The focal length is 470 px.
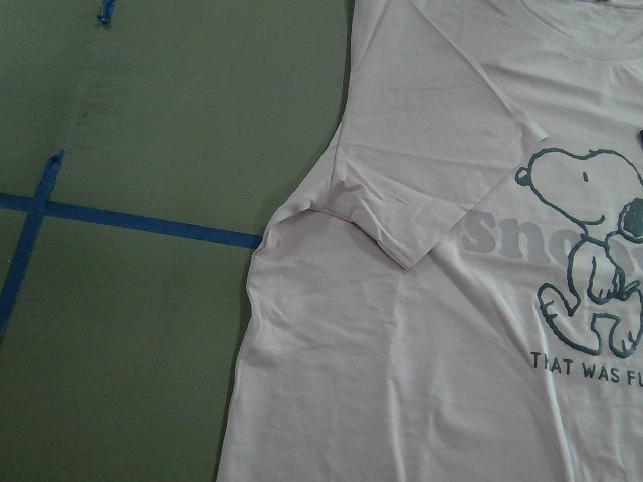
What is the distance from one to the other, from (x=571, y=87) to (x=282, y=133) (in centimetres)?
25.4

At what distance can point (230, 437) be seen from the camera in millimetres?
280

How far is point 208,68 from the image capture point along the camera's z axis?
0.353 metres

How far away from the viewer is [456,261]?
33.5 centimetres

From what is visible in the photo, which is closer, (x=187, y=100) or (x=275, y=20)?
(x=187, y=100)

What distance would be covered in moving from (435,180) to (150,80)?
0.734 feet

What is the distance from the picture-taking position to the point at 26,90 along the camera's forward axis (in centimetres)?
32.6

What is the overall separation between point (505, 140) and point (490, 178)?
0.038 m

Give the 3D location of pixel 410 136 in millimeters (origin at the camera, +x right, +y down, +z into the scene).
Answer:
(68, -83, 362)

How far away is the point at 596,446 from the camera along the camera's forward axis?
313 millimetres

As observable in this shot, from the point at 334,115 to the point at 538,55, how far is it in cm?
19.6

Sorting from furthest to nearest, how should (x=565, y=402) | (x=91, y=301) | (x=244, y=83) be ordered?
(x=244, y=83)
(x=565, y=402)
(x=91, y=301)

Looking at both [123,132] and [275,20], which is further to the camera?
[275,20]

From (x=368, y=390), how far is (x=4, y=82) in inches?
12.86

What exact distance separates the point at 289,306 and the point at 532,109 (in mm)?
261

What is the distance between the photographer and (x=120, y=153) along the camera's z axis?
1.060ft

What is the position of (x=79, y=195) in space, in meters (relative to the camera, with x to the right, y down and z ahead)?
(-0.161, -0.032, 0.311)

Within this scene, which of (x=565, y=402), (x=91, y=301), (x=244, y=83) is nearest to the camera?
(x=91, y=301)

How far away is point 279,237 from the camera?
0.320m

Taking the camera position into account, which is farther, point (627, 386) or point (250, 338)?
point (627, 386)

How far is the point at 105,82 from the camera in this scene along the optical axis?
337mm

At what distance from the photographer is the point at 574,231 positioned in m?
0.359

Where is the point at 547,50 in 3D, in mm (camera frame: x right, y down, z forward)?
(197, -169, 408)
